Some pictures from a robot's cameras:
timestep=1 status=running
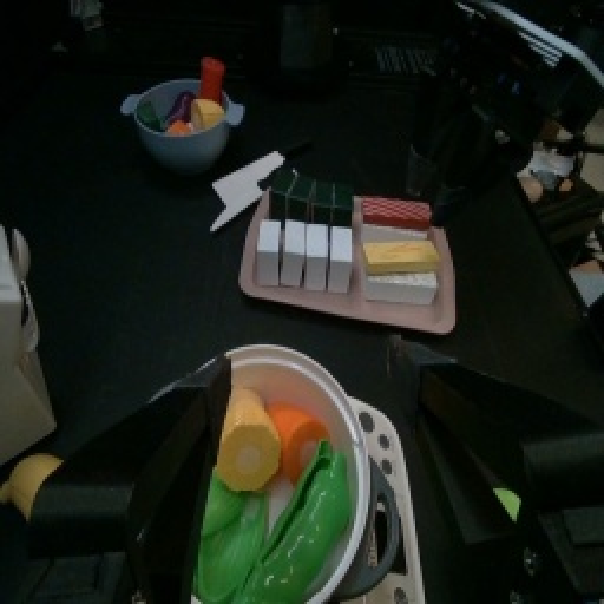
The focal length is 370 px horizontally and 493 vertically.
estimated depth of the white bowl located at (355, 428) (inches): 8.6
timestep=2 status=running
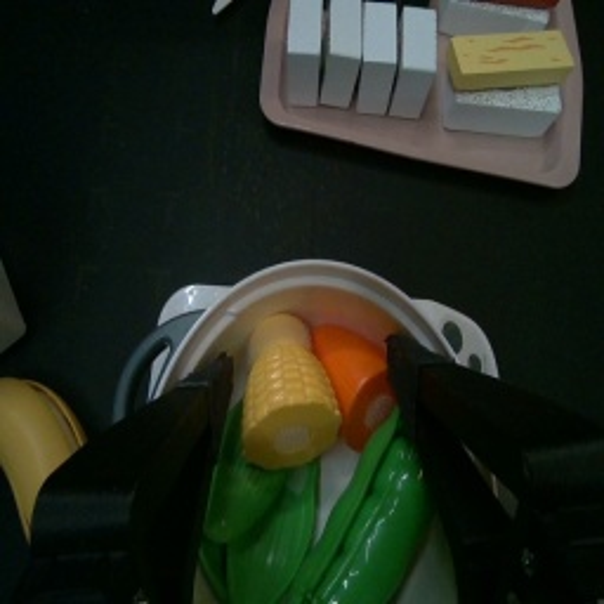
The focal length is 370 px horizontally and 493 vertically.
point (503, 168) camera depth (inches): 9.7
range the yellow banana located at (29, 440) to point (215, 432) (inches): 4.5
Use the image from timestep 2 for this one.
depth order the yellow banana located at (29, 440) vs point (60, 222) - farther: point (60, 222)
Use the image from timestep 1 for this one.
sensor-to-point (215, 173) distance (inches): 19.7
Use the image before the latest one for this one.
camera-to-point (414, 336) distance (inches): 14.2
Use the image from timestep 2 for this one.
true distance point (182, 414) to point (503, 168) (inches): 9.6
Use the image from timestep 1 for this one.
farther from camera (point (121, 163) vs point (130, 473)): point (121, 163)
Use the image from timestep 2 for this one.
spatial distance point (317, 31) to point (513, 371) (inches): 7.9
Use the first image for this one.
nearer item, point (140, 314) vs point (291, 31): point (140, 314)
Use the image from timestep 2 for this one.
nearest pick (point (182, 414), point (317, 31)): point (182, 414)
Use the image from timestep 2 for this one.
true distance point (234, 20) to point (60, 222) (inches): 6.8
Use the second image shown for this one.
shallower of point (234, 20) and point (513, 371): point (513, 371)
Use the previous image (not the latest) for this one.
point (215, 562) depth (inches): 8.1
